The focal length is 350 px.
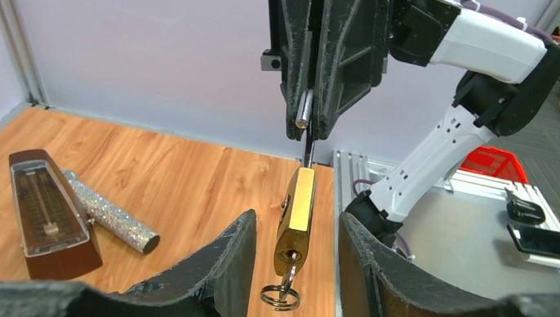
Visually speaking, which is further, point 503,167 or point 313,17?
point 503,167

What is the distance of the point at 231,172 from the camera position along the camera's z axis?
30.57 inches

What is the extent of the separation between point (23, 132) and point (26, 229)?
37.3 centimetres

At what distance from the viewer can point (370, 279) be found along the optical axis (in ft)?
0.26

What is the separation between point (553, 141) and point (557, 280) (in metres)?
2.94

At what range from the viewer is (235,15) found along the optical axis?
0.71m

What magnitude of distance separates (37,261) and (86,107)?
19.57 inches

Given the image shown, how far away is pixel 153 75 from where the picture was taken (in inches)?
32.27

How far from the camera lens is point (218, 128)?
89.6cm

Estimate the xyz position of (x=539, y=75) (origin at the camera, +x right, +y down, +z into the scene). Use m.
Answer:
(0.310, -0.099, 0.406)

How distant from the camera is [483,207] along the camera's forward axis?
2.735 feet

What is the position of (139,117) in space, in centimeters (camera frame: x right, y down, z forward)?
(-34.7, -10.1, 89.7)

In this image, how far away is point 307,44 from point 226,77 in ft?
2.19

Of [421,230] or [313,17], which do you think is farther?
[421,230]

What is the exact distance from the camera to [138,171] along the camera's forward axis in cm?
73.0

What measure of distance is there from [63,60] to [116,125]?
0.18 metres

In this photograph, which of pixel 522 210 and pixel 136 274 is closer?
pixel 136 274

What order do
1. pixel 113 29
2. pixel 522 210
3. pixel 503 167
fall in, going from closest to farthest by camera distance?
pixel 113 29
pixel 522 210
pixel 503 167

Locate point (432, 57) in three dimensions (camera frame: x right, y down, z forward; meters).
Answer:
(0.151, -0.100, 0.345)

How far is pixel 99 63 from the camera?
32.07 inches

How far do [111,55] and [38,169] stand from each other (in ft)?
1.41

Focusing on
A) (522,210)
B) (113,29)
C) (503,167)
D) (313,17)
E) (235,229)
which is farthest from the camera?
(503,167)

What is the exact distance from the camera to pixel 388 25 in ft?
0.67
